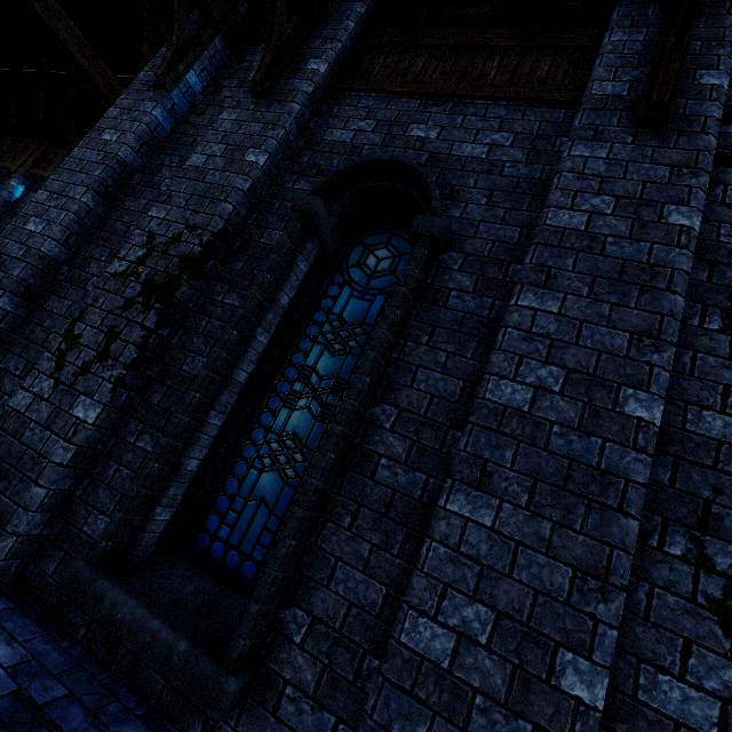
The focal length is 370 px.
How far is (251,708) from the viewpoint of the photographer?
2.28 m

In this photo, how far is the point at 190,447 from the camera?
3.00 meters

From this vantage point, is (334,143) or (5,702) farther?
(334,143)

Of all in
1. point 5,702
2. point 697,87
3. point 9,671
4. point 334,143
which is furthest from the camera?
point 334,143

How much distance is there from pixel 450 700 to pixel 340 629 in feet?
2.48

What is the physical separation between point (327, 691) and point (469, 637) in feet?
3.24

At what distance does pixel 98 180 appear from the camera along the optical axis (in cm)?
441

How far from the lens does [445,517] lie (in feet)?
7.21

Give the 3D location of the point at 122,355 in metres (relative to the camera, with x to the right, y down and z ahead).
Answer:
(-2.15, -0.10, 3.23)

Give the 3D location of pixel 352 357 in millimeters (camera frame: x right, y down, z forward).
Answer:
(-128, -84, 3564)

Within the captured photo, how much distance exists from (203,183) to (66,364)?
2.24 metres

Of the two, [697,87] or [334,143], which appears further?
[334,143]

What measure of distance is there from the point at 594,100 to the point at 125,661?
5.74 m

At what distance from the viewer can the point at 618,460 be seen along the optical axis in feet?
6.95

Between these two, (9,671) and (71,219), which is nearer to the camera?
(9,671)

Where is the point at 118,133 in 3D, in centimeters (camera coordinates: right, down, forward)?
(-316, -297, 466)

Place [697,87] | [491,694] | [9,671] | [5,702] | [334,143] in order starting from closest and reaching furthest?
[491,694] → [5,702] → [9,671] → [697,87] → [334,143]

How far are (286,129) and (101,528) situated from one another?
4263 millimetres

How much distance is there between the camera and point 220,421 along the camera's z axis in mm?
3191

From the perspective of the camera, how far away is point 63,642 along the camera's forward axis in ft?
8.53

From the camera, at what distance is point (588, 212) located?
278 centimetres

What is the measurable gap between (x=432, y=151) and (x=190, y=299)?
2.87 m

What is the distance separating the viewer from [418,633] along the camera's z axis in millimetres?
2010
